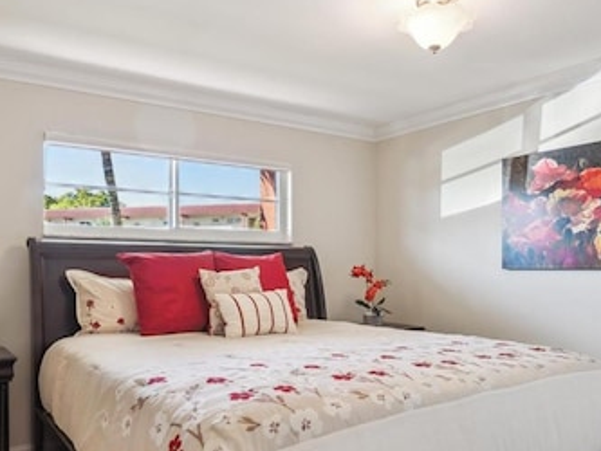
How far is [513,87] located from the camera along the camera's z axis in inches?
148

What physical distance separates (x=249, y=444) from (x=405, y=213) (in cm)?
343

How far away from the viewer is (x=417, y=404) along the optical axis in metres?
1.61

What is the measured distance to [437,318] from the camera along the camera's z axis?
4.18 meters

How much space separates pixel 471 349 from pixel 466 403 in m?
0.61

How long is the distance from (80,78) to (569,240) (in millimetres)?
3078

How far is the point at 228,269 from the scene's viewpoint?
3.28 metres

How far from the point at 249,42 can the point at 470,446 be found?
2247 millimetres

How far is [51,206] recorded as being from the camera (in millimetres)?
3309

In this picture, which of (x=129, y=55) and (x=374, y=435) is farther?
(x=129, y=55)

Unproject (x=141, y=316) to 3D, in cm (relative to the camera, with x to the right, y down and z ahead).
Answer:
(-84, 49, 285)

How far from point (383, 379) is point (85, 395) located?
1.15 m

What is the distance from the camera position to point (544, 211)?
11.7 ft

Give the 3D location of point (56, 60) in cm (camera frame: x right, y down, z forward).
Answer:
(-139, -93, 314)

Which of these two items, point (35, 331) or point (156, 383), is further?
point (35, 331)

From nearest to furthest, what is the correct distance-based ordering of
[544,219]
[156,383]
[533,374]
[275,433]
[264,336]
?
[275,433] → [156,383] → [533,374] → [264,336] → [544,219]

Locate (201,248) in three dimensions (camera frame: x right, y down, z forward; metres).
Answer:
(-0.67, 0.16, 3.65)

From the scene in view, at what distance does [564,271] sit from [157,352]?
98.3 inches

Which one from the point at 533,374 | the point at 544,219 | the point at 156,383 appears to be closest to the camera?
the point at 156,383

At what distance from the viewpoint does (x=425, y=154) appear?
4414 mm

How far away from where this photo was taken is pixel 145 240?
11.8 feet

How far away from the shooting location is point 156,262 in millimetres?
2989
